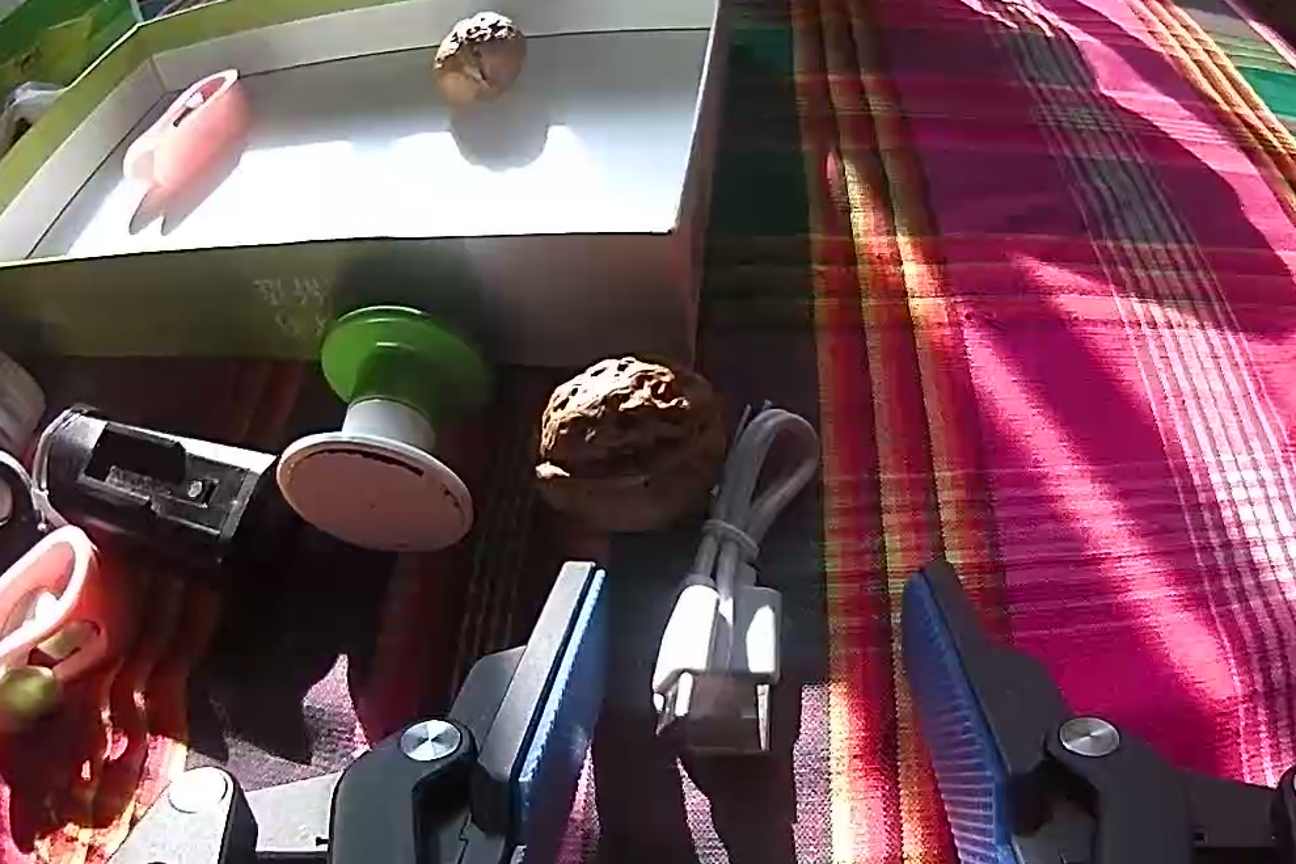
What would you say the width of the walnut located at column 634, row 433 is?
~2.9 cm
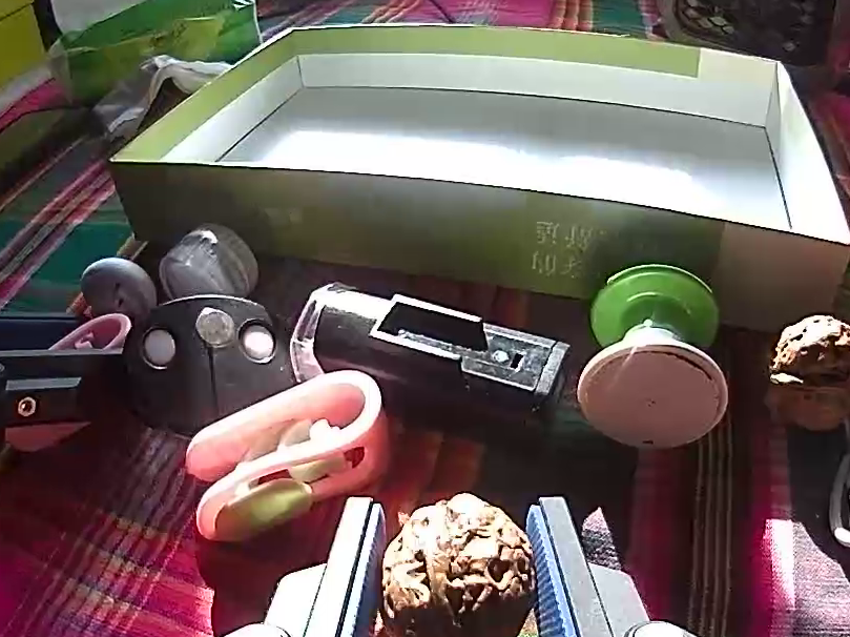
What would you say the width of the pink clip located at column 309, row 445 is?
~2.7 cm
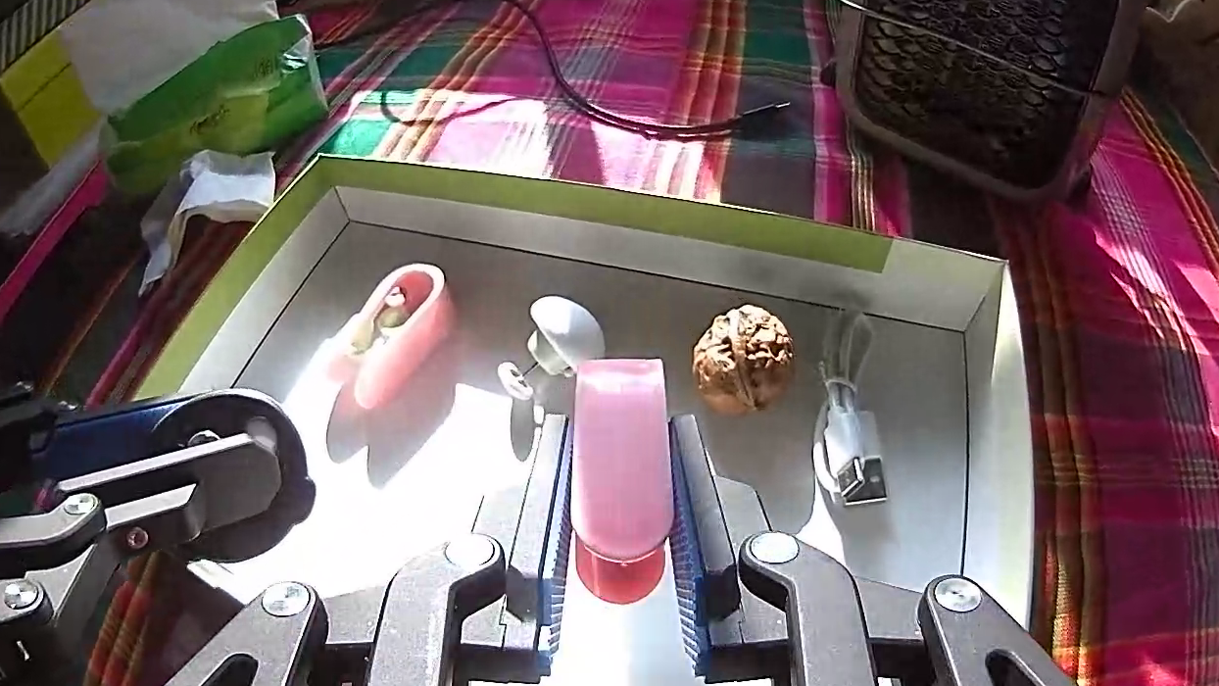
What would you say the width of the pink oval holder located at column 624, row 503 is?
~1.7 cm
